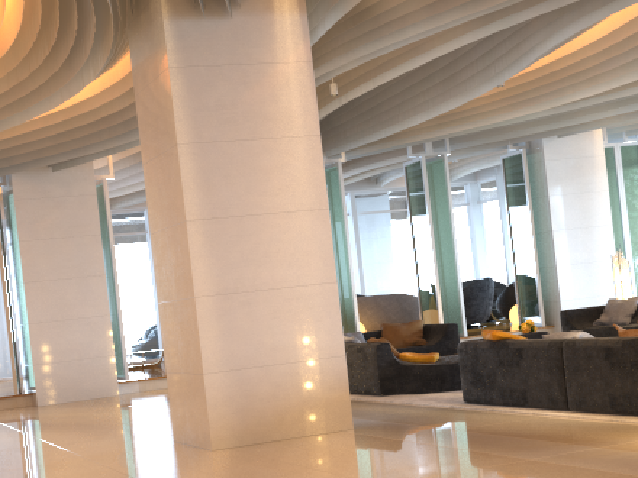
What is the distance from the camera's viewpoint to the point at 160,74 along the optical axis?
35.3 ft

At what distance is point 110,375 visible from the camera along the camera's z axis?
1971 centimetres

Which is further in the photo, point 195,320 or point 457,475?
point 195,320

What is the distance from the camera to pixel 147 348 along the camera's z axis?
27730 mm

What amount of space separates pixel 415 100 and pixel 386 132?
1.83 m

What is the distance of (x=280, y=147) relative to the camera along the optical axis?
10.8 metres

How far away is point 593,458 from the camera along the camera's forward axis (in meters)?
7.56

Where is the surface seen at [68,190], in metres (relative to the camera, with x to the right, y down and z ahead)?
(-3.82, -0.73, 19.73)

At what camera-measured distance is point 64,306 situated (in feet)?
64.1

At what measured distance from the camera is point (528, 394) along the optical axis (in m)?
10.7

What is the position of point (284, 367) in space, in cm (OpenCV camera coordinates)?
(-28, 107, 1061)

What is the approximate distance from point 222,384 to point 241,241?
1.19 m

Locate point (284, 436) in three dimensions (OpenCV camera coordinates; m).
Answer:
(-0.28, 1.64, 10.57)

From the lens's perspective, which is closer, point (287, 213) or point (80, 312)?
point (287, 213)

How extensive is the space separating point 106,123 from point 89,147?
49.2 inches

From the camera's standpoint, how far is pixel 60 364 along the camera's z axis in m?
19.5

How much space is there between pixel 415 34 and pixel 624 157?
497 inches

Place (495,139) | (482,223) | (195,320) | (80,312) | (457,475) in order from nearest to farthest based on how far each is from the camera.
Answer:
(457,475)
(195,320)
(80,312)
(495,139)
(482,223)

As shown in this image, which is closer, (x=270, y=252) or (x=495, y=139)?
(x=270, y=252)

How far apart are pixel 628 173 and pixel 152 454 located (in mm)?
15370

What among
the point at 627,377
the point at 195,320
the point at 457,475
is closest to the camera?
the point at 457,475

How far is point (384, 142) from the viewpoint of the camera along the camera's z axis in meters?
21.3

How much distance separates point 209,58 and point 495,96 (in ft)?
30.0
